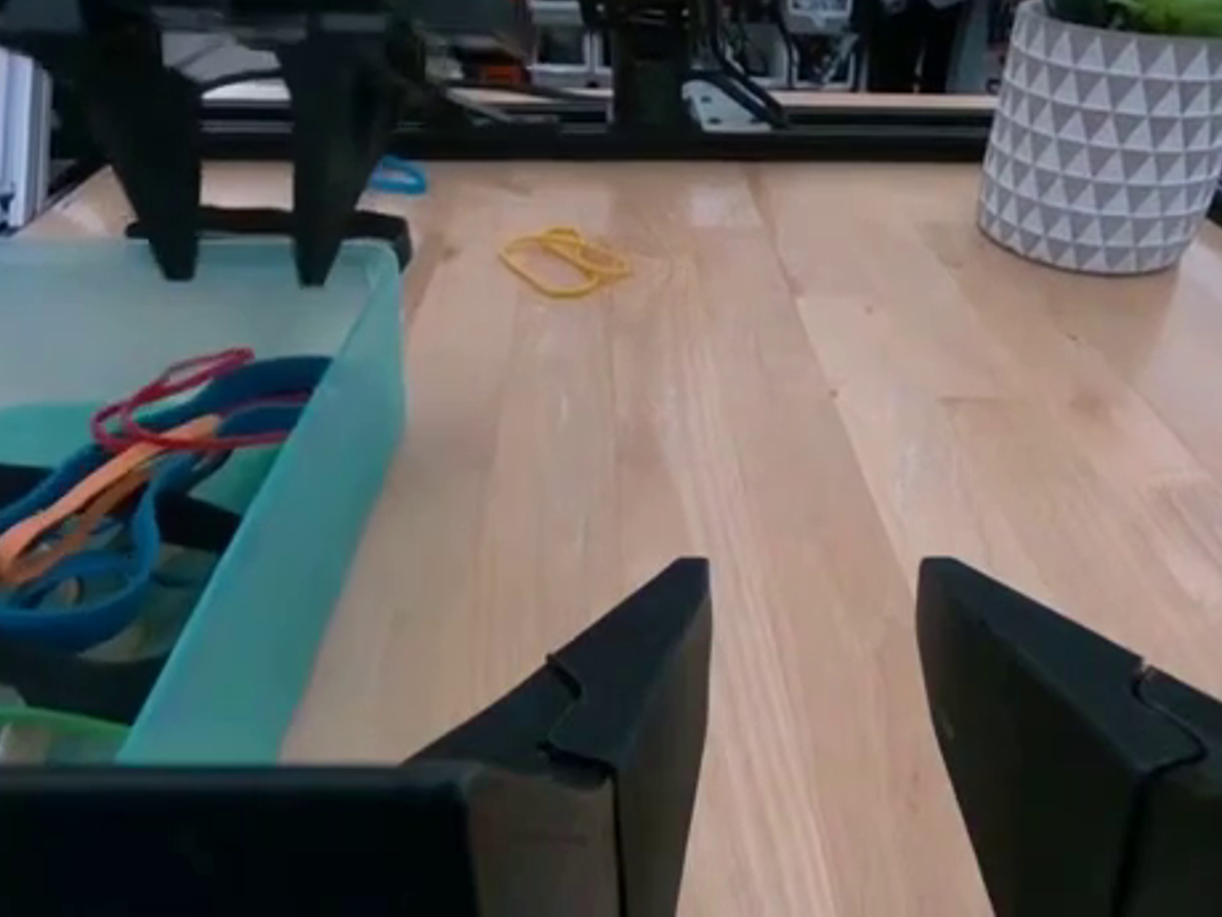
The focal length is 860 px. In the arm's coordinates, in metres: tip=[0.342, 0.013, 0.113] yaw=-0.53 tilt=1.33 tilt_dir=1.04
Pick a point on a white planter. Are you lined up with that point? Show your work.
White planter: at (1122, 107)
Spot straight below the gripper: below the picture
Offset right in the picture ≈ 0.188 m
Offset up in the picture ≈ 0.373 m
Picture right, in the arm's axes = (cos(yaw), sin(yaw)) = (cos(-0.53), sin(-0.53)) = (0.863, -0.506)
Picture up, in the arm's axes = (-sin(yaw), cos(yaw)) = (0.506, 0.863)
Move = offset right * picture right + offset up * picture up = 0.188 * (0.863, -0.506) + 0.373 * (0.506, 0.863) = (0.351, 0.227) m
New position = tip + move = (0.342, 0.013) + (0.351, 0.227) = (0.693, 0.240) m
Distance to move = sqrt(0.351^2 + 0.227^2) = 0.418 m
Lined up (within 0.02 m)? 0.418 >= 0.02, so no
